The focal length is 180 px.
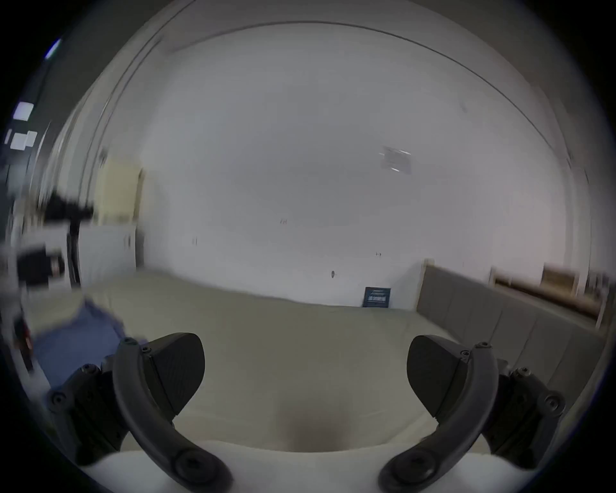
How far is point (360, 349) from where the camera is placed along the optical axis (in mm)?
599

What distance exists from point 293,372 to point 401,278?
3.035ft

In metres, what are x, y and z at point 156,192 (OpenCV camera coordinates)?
(-1.310, -0.471, 1.178)

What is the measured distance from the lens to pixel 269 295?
1.160 meters

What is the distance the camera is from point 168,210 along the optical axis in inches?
46.42

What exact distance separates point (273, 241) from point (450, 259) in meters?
1.260

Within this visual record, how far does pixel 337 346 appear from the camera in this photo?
24.75 inches

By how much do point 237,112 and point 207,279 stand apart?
1277 millimetres

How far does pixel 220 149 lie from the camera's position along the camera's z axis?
1.106 metres

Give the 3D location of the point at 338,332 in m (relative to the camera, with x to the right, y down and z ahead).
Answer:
(0.137, 0.376, 0.742)

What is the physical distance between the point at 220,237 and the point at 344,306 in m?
0.934

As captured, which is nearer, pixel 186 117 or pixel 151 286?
pixel 151 286

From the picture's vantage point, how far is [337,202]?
109.0 centimetres

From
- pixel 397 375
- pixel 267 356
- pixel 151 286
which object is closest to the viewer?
pixel 397 375

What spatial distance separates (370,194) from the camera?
1.071 metres

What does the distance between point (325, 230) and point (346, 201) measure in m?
0.223

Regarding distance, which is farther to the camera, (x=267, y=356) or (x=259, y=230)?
(x=259, y=230)

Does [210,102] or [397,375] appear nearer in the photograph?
[397,375]

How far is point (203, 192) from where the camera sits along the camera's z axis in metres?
1.143

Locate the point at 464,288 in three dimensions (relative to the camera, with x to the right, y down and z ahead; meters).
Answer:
(0.723, 0.194, 0.625)

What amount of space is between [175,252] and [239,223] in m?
0.630

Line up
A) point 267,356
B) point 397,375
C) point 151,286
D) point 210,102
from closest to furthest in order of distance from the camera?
point 397,375, point 267,356, point 151,286, point 210,102

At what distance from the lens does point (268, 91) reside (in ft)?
3.385
